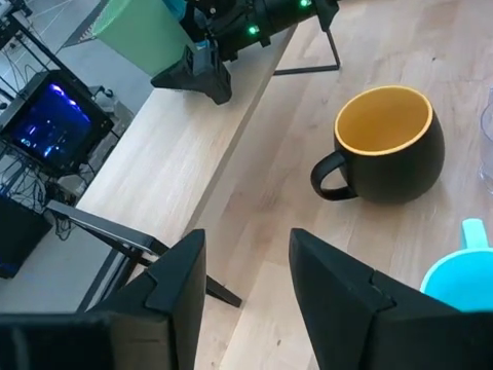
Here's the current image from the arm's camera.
How wide must the gripper open to fit around the black mug near column 387, row 155? Tell me briefly.
About 99 millimetres across.
